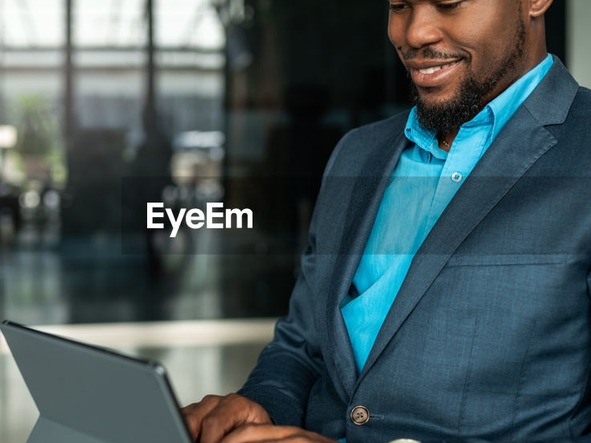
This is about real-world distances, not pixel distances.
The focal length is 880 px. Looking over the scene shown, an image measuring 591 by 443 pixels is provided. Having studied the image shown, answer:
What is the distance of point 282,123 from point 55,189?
1.45 metres

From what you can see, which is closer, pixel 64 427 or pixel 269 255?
pixel 64 427

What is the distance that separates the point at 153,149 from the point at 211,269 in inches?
32.7

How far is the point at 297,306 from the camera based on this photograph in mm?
1450

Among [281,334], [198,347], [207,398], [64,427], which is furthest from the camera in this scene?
[198,347]

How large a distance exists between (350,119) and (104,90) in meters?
1.52

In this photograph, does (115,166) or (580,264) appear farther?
(115,166)

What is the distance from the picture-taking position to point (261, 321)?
5.47m

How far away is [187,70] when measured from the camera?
5409 millimetres

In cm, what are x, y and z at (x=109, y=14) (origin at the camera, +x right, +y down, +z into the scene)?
(-112, -125, 528)

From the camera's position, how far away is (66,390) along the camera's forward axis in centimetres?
97

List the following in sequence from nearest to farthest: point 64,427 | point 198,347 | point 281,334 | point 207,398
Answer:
point 64,427 < point 207,398 < point 281,334 < point 198,347

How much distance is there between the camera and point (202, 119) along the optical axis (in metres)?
5.43

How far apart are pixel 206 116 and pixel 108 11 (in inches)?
33.9

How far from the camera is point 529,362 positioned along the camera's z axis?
1088mm

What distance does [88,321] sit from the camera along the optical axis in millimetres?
5345

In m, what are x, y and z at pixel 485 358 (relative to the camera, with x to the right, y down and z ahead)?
(0.23, 0.17, 1.09)

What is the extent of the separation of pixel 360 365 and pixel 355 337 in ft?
0.13

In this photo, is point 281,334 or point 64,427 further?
point 281,334

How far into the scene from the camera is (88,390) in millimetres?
922

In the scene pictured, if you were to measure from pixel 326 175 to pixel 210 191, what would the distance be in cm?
44

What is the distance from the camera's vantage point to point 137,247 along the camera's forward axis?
4597 mm

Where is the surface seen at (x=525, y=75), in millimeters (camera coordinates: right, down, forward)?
(327, -207, 1257)
